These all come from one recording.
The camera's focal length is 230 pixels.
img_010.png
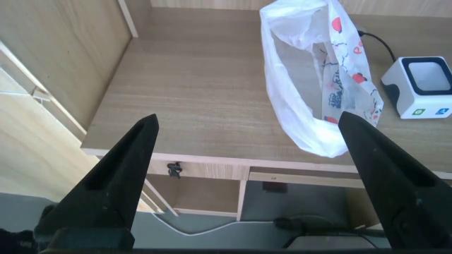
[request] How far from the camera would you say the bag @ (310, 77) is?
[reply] 52.7 centimeters
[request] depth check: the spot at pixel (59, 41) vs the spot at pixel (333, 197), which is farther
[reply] The spot at pixel (333, 197)
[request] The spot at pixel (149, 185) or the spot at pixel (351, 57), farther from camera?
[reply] The spot at pixel (149, 185)
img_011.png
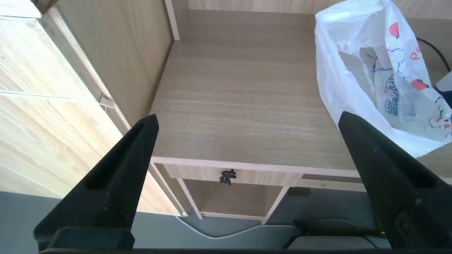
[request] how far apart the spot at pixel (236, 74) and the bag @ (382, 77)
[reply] 31.9 centimeters
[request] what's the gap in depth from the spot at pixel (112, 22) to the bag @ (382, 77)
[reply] 16.8 centimeters
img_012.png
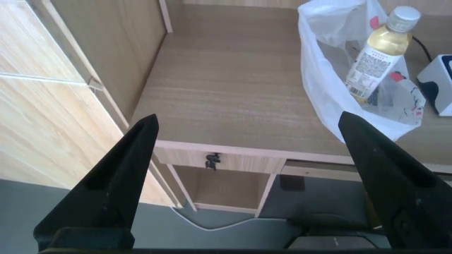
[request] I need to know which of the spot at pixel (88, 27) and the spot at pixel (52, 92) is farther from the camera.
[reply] The spot at pixel (52, 92)
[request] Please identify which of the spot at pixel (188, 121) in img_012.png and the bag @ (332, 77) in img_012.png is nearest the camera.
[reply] The bag @ (332, 77) in img_012.png
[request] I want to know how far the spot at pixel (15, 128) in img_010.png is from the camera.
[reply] 44.8 centimeters
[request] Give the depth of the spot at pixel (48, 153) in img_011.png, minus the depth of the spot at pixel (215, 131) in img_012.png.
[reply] 8.7 centimeters
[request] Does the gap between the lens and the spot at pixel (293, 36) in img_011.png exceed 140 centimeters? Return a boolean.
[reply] False
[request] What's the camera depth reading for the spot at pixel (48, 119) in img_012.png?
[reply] 48.3 centimeters
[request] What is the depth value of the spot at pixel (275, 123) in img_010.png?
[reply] 45.9 centimeters
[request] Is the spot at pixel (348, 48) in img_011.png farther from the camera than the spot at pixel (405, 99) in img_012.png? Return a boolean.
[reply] True
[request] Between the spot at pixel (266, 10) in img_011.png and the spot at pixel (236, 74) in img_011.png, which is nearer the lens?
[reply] The spot at pixel (236, 74) in img_011.png
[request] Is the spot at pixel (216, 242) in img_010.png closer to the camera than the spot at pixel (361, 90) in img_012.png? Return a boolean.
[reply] False
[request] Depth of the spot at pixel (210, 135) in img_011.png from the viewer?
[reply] 44.0 centimeters
